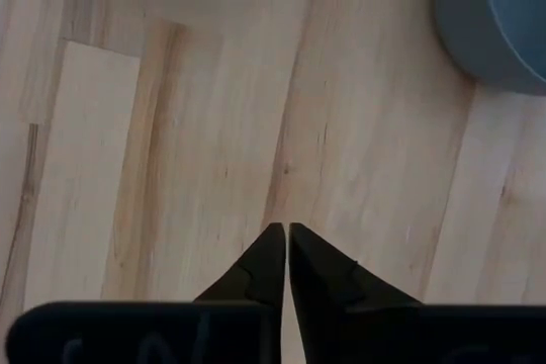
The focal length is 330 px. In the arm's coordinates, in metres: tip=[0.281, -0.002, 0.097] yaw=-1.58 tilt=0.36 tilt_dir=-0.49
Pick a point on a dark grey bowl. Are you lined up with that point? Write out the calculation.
Dark grey bowl: pixel (528, 28)
Where the gripper would land: (250, 208)
Offset right in the image ≈ 0.209 m
Offset up in the image ≈ 0.130 m
Image right, in the arm's axes = (cos(yaw), sin(yaw)) = (cos(-1.58), sin(-1.58)) = (-0.009, -1.000)
Image up, in the arm's axes = (-sin(yaw), cos(yaw)) = (1.000, -0.009)
Move = offset right × image right + offset up × image up = 0.209 × (-0.009, -1.000) + 0.130 × (1.000, -0.009) = (0.128, -0.210) m
New position = tip + move = (0.281, -0.002) + (0.128, -0.210) = (0.409, -0.212) m
Length of the move = √(0.128² + (-0.210)²) = 0.246 m
Lined up (within 0.02 m)? 0.246 ≥ 0.02, so no
